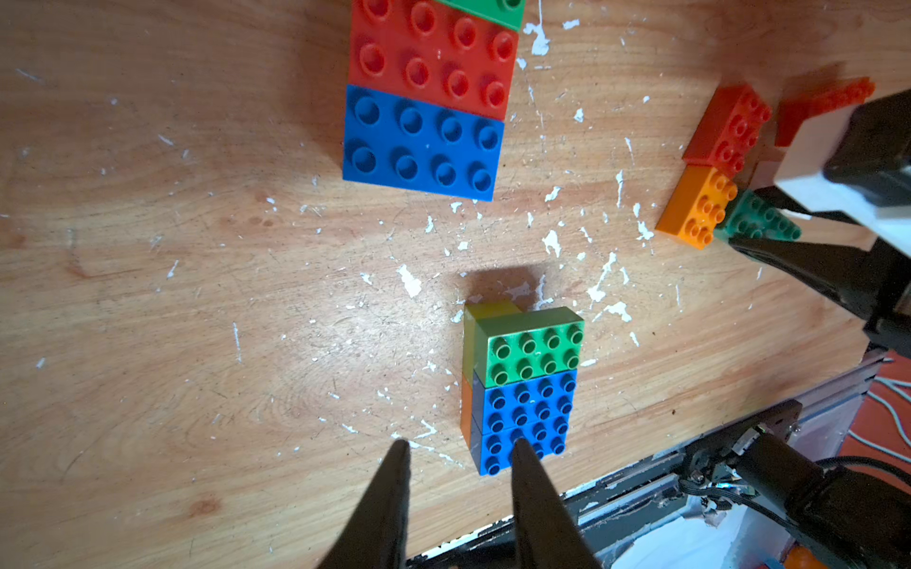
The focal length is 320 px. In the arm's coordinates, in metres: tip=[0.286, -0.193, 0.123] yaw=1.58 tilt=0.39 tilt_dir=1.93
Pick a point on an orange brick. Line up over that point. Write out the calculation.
Orange brick: pixel (694, 212)
Going straight down, the gripper lands at: (395, 307)
Gap right in the image: about 0.206 m
Gap up in the image: about 0.044 m
Image right, in the arm's axes = (cos(yaw), sin(yaw)) = (cos(1.58), sin(1.58)) = (-0.009, 1.000)
Image up, in the arm's axes = (-sin(yaw), cos(yaw)) = (-1.000, -0.009)
Move = gap right * image right + gap up * image up = 0.206 * (-0.009, 1.000) + 0.044 * (-1.000, -0.009) = (-0.046, 0.206) m
New position = tip + move = (0.286, -0.193) + (-0.046, 0.206) = (0.240, 0.013) m
Distance to move = sqrt((-0.046)^2 + 0.206^2) = 0.211 m
Lined up before the move (within 0.02 m)? 0.211 >= 0.02, so no
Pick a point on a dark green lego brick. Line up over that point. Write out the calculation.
Dark green lego brick: pixel (526, 346)
Going straight down, the gripper lands at: (395, 307)
Gap right in the image: about 0.066 m
Gap up in the image: about -0.016 m
Image right, in the arm's axes = (cos(yaw), sin(yaw)) = (cos(1.58), sin(1.58)) = (-0.009, 1.000)
Image up, in the arm's axes = (-sin(yaw), cos(yaw)) = (-1.000, -0.009)
Move = gap right * image right + gap up * image up = 0.066 * (-0.009, 1.000) + (-0.016) * (-1.000, -0.009) = (0.015, 0.066) m
New position = tip + move = (0.286, -0.193) + (0.015, 0.066) = (0.301, -0.127) m
Distance to move = sqrt(0.015^2 + 0.066^2) = 0.068 m
Lined up before the move (within 0.02 m)? 0.068 >= 0.02, so no
